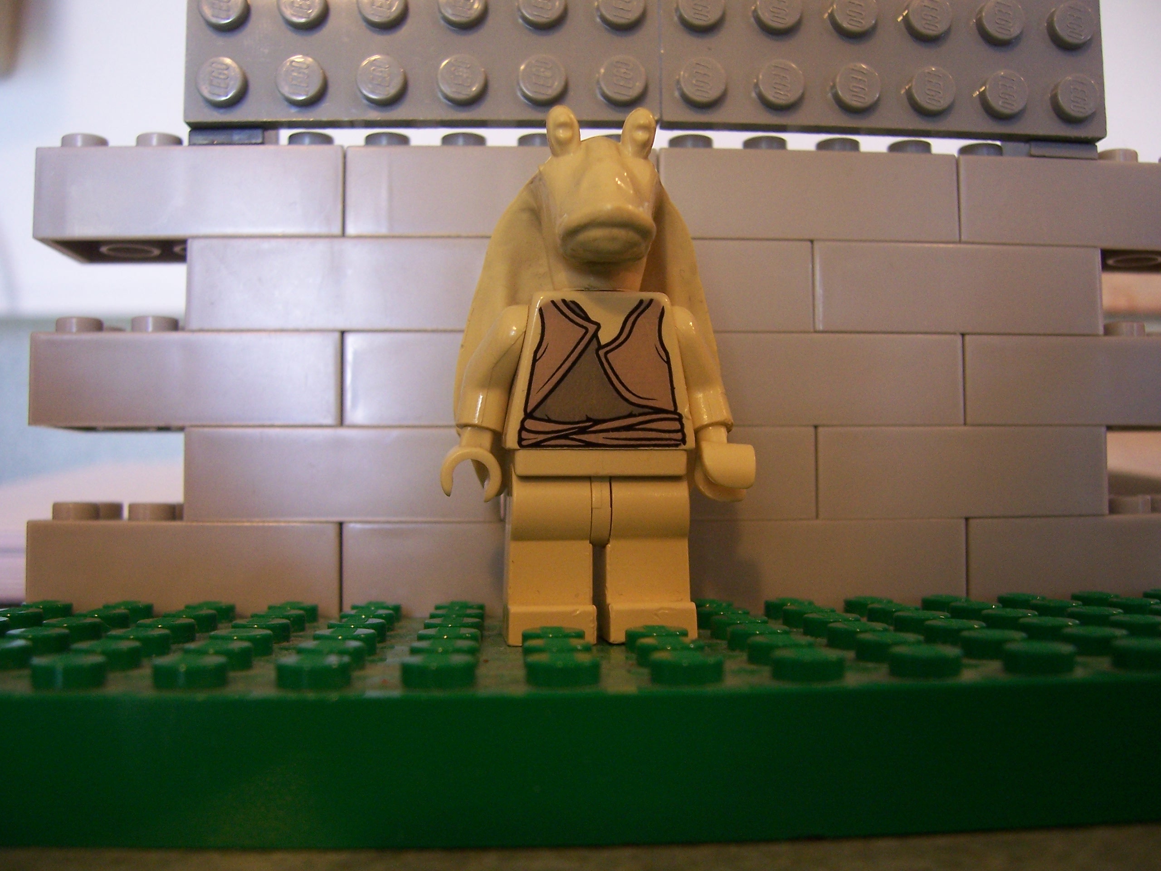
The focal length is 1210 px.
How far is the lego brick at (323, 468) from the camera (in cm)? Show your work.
Edges: (184, 474), (475, 474)
Real size ≈ 3.1 cm
Size in pixels = 475 − 184 = 291 px
Depth = focal length × real size ÷ size in pixels = 1210 × 3.1 ÷ 291 = 12.9 cm
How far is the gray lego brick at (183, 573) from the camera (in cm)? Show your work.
Edges: (25, 565), (339, 569)
Real size ≈ 3.4 cm
Size in pixels = √((339 − 25)² + (569 − 565)²) = 314 px
Depth = focal length × real size ÷ size in pixels = 1210 × 3.4 ÷ 314 = 13.1 cm
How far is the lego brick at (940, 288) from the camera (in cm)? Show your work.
Edges: (815, 286), (1099, 290)
Real size ≈ 3.2 cm
Size in pixels = √((1099 − 815)² + (290 − 286)²) = 284 px
Depth = focal length × real size ÷ size in pixels = 1210 × 3.2 ÷ 284 = 13.6 cm
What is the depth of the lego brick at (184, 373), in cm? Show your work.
Edges: (29, 379), (339, 379)
Real size ≈ 3.3 cm
Size in pixels = 339 − 29 = 310 px
Depth = focal length × real size ÷ size in pixels = 1210 × 3.3 ÷ 310 = 12.9 cm
